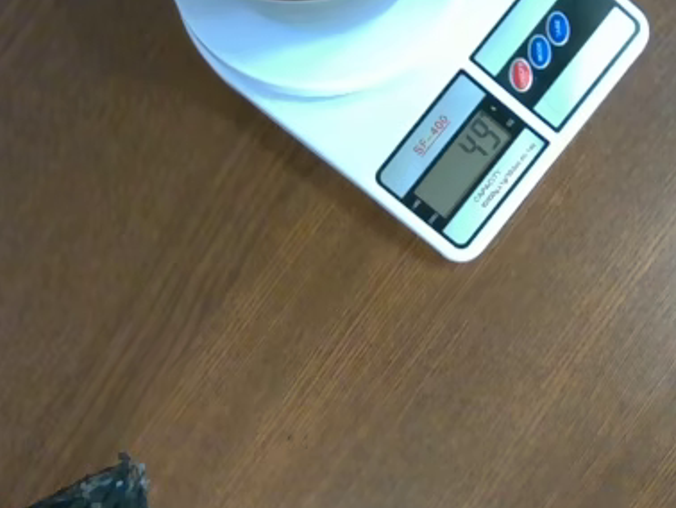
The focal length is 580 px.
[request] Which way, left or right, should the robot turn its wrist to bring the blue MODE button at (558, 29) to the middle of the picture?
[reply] right
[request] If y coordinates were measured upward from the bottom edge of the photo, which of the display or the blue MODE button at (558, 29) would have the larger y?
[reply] the blue MODE button
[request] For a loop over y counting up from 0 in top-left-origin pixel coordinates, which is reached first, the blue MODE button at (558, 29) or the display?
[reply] the blue MODE button
